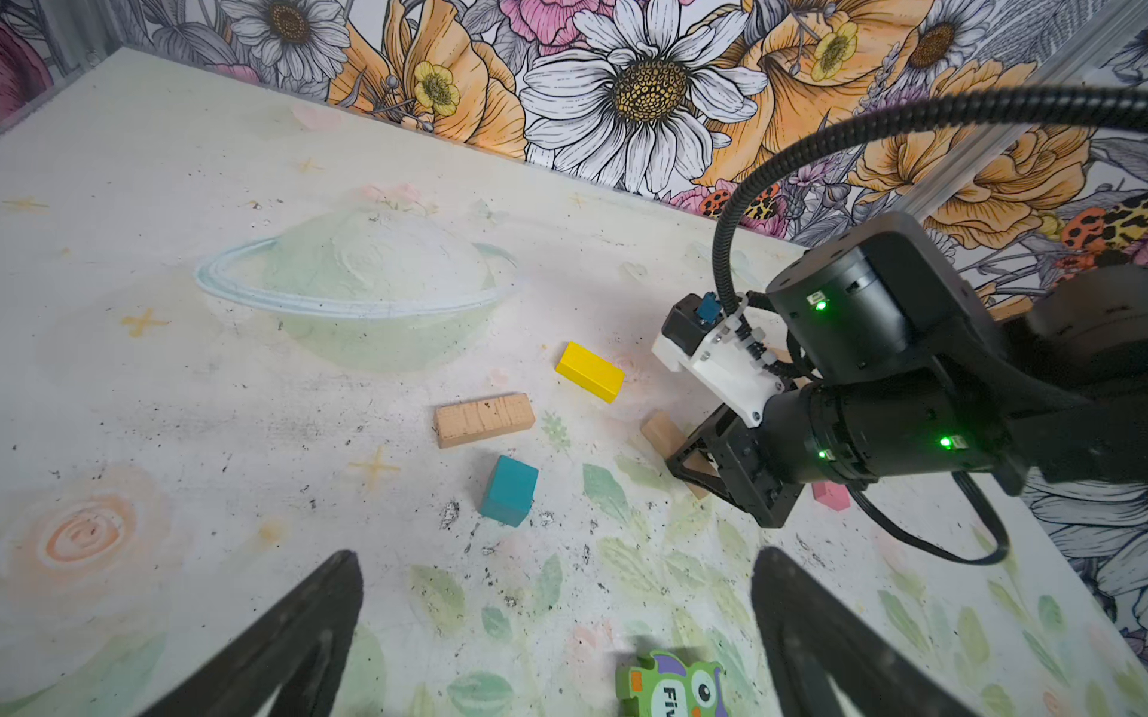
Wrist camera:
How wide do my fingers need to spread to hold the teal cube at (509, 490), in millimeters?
31
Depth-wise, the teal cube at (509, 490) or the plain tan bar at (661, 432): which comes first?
teal cube
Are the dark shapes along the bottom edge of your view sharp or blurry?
Blurry
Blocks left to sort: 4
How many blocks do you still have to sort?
4 blocks
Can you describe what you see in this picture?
A black robot arm reaches down over a pale painted tabletop scattered with small colourful blocks, with a bold floral pattern behind it.
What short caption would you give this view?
Robot arm among colourful blocks
